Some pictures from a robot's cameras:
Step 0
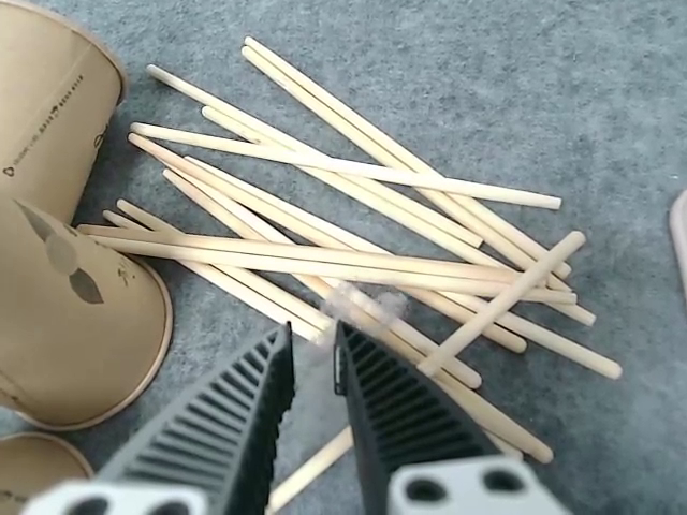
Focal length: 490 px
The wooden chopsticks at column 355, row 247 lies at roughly 191 mm from the camera.
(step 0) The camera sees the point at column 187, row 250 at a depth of 196 mm.
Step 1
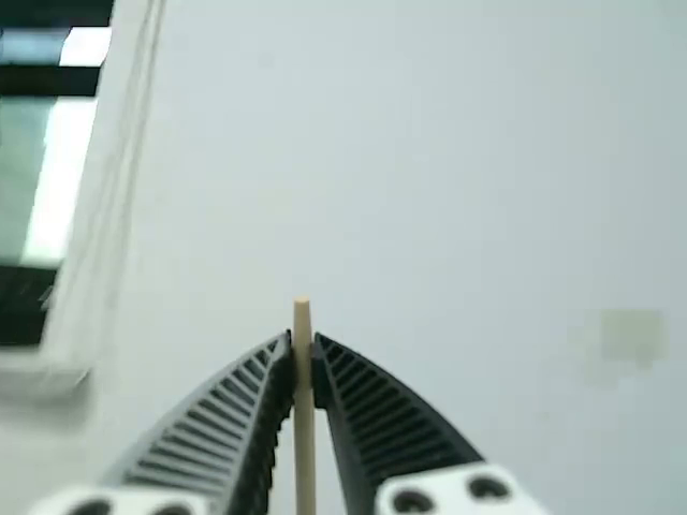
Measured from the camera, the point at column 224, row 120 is 525 mm away.
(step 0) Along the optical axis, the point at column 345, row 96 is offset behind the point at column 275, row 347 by 110 mm.
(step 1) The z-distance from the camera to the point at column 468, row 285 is 492 mm.
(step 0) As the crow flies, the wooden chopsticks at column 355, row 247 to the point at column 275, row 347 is 83 mm.
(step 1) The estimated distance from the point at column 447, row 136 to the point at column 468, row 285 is 158 mm.
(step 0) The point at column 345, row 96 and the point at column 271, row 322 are 111 mm apart.
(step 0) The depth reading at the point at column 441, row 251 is 187 mm.
